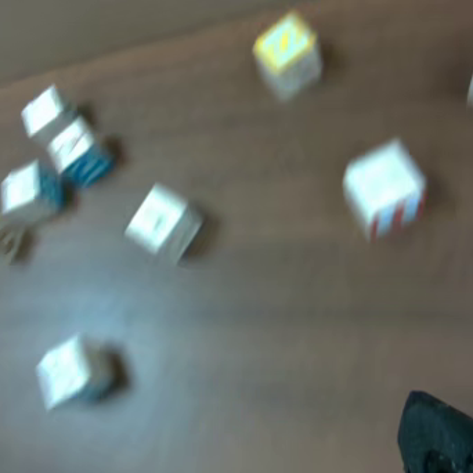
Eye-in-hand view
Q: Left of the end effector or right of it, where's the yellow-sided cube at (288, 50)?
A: Right.
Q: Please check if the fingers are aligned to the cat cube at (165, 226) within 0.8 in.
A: No.
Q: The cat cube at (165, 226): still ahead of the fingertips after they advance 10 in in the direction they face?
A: No.
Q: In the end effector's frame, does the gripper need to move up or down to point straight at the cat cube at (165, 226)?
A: Down.
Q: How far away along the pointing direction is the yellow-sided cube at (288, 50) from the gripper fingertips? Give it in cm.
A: About 23.0 cm.
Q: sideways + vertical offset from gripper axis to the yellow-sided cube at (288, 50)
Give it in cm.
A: 6.3 cm to the right, 6.8 cm up.
